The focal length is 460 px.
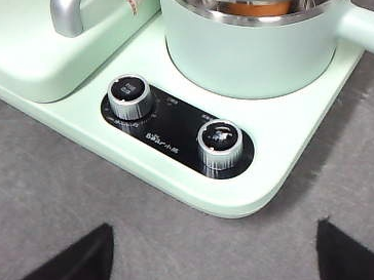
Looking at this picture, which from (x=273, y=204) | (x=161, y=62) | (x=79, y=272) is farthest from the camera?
(x=161, y=62)

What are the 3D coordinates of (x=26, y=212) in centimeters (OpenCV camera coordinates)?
(-13.2, 6.0, 39.3)

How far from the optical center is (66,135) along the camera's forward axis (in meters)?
0.393

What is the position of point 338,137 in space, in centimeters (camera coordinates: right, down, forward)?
(13.8, -0.2, 41.5)

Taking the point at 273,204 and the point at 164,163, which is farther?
the point at 273,204

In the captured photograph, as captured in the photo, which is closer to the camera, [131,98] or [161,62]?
[131,98]

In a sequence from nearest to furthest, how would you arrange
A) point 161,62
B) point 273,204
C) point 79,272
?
1. point 79,272
2. point 273,204
3. point 161,62

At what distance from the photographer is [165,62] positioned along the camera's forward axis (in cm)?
40.7

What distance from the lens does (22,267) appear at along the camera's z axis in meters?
0.366

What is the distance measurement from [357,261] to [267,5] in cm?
24.0

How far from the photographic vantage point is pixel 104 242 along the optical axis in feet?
0.375

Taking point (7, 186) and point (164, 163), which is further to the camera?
point (7, 186)

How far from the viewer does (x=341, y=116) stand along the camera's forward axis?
1.406 feet

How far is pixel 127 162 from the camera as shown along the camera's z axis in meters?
0.358

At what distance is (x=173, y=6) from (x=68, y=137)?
0.463ft

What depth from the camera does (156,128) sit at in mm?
365

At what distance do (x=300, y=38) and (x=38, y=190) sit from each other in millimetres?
250

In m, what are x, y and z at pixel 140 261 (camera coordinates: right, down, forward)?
(-0.036, 0.094, 0.361)

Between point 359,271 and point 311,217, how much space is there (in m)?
0.291

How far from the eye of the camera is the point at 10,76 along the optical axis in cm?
37.5

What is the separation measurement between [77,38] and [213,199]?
174 mm

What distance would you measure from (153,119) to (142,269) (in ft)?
0.379

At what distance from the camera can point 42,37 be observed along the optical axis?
38.4 cm
